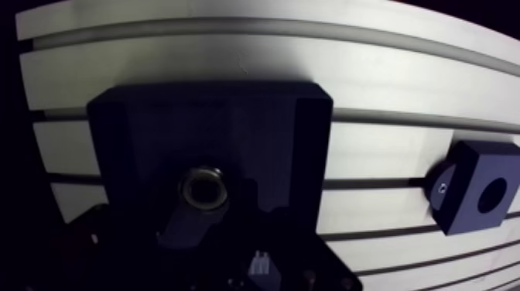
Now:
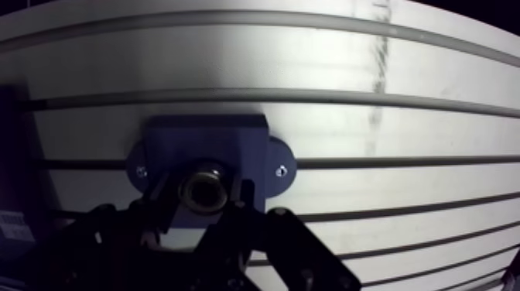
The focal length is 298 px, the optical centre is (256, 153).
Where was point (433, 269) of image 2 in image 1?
out of view
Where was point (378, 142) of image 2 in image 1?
out of view
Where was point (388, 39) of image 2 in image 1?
out of view
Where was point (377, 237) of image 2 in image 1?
out of view
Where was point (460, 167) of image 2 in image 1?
out of view
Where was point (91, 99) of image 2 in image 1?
[410, 117]
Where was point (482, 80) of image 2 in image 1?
out of view
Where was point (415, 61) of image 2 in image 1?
out of view
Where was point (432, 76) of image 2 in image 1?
out of view
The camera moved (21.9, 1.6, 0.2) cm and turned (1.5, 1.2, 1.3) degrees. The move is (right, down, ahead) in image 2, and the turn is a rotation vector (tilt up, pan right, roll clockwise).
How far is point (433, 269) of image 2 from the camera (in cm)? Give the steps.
In image 1: out of view, so can't triangulate
Depth ≈ 29.2 cm
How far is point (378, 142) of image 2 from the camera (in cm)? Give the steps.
In image 1: out of view, so can't triangulate
Depth ≈ 20.9 cm
